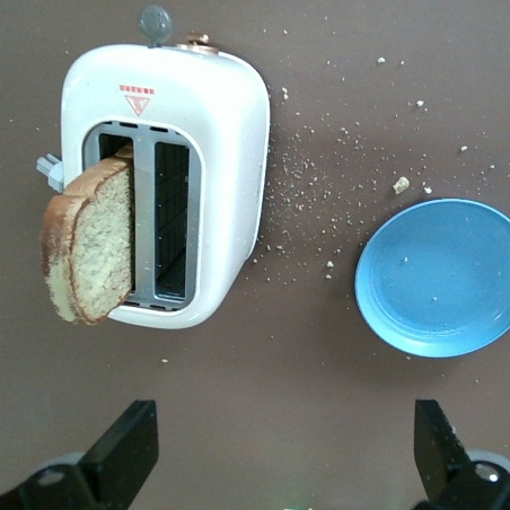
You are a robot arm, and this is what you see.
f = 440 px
For avoiding the toaster at pixel (187, 103), which lateral direction is correct for the gripper? Answer: Right
Locate the blue plate at pixel (445, 273) first; is the toaster at pixel (187, 103) on its left or right side in the image? Answer: Left
i need to know: does the toaster at pixel (187, 103) go farther from the camera or closer to the camera when it's moved to the blue plate at pixel (445, 273)? Answer: Farther
